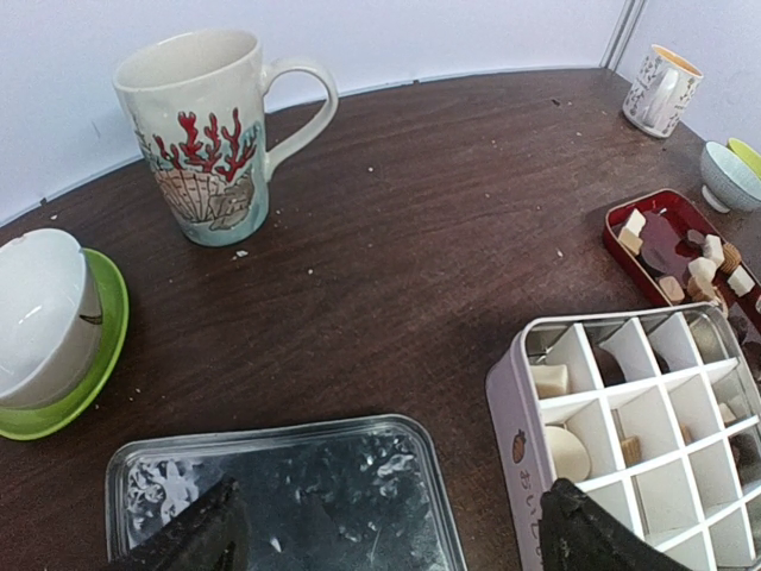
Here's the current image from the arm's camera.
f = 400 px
What is the lateral distance, with direction, from the gripper tips to the green saucer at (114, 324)? Report lengths in centimeters. Round it. Write numbers in words.
Eighteen centimetres to the left.
need to line the fingers up with the white bowl at (51, 318), which way, left or right?
Left.
How far must the end effector move forward until its tips are level with the mug at (192, 92)? Report lengths in centimeters. Round it. Write numbers in words.
Thirteen centimetres.
Horizontal and vertical move so the jaws point at the mug at (192, 92)? Report lengths in centimeters. Round it. Write numbers in words.
Ten centimetres to the left, eleven centimetres up.
How far is the green saucer beyond where the jaws currently end, along the gripper axis? Report lengths in centimeters. Round it. Write numbers in words.
Thirteen centimetres.
